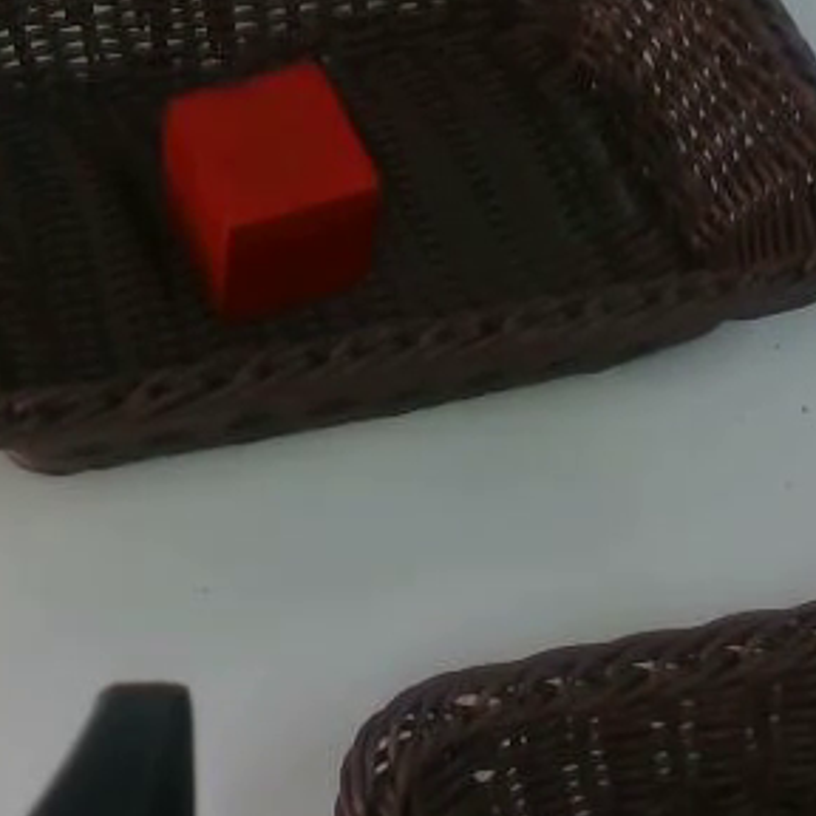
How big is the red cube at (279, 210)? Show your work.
Actual span ≈ 6.7 cm
Endpoints: (238, 86), (309, 298)
Span in the image = √((309 - 238)² + (298 - 86)²) = 224 px
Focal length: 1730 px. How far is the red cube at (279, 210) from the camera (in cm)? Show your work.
Distance = focal length · actual span / span in the image = 1730 · 6.7 / 224 = 51.7 cm
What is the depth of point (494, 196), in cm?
56.2
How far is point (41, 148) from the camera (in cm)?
56.4
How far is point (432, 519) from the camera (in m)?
0.509
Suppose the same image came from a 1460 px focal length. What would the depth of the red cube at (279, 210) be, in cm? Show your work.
Distance = focal length · actual span / span in the image = 1460 · 6.7 / 224 = 43.7 cm
